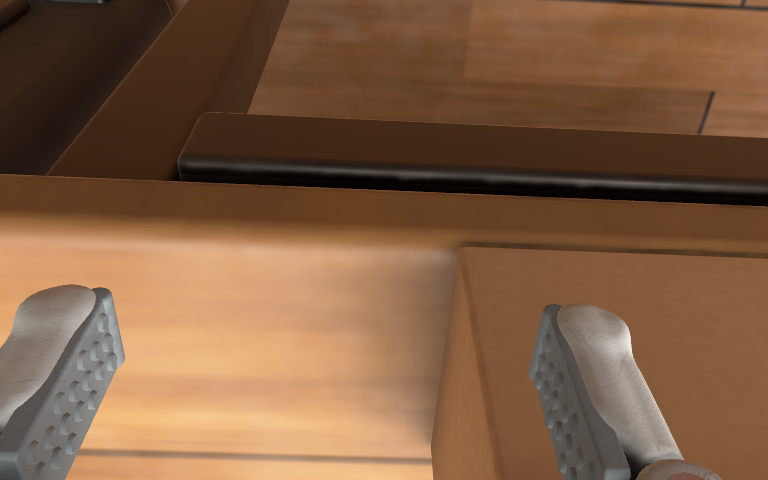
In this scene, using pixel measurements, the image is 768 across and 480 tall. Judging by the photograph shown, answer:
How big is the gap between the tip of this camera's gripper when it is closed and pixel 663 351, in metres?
0.112

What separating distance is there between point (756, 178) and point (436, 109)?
76.2cm

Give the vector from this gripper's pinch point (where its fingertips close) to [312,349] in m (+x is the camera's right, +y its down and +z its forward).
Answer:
(-0.017, 0.025, 0.136)

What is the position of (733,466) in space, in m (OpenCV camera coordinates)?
(0.080, 0.052, 0.159)

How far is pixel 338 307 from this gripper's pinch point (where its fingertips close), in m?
0.125

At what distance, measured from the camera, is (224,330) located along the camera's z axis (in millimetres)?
249

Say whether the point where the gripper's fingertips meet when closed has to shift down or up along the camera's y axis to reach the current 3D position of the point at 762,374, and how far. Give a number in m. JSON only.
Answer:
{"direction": "down", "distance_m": 0.021}

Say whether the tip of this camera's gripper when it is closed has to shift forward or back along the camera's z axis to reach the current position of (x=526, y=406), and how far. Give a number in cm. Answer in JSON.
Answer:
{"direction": "forward", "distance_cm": 5.2}

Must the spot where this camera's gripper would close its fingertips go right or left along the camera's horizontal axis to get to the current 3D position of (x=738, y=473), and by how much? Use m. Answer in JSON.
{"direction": "right", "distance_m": 0.089}

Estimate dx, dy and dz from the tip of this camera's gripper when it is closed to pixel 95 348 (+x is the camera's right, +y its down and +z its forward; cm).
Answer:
(-3.5, 0.2, -1.2)

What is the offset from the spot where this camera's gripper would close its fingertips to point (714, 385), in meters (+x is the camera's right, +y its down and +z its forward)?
(0.095, 0.023, 0.062)

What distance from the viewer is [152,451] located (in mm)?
285

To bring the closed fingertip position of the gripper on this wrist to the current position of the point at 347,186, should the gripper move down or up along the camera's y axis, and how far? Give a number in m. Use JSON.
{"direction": "up", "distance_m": 0.038}

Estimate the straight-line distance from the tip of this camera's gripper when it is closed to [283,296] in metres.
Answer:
0.124

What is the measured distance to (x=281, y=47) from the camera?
98.5cm

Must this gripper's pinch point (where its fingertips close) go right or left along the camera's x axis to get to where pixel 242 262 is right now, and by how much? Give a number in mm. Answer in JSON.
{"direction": "left", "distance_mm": 38}

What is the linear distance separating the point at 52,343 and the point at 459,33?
36.96 inches

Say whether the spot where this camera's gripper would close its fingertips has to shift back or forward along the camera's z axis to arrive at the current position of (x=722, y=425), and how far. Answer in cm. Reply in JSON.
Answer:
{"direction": "forward", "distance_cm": 5.0}

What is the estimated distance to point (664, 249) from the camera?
0.774 feet

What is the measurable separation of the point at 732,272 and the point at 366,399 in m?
0.137
